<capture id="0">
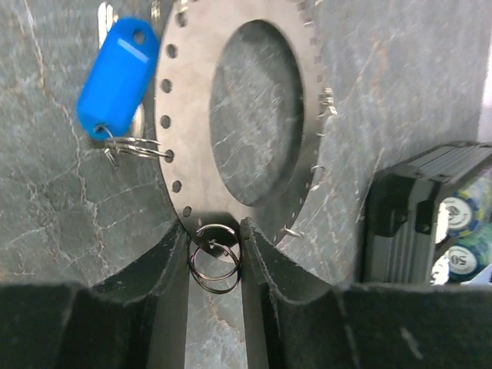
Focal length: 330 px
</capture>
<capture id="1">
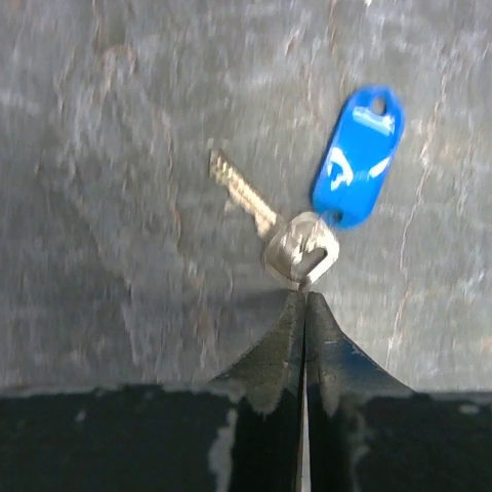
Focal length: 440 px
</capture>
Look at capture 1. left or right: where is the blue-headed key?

right

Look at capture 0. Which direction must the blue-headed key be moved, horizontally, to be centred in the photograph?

right

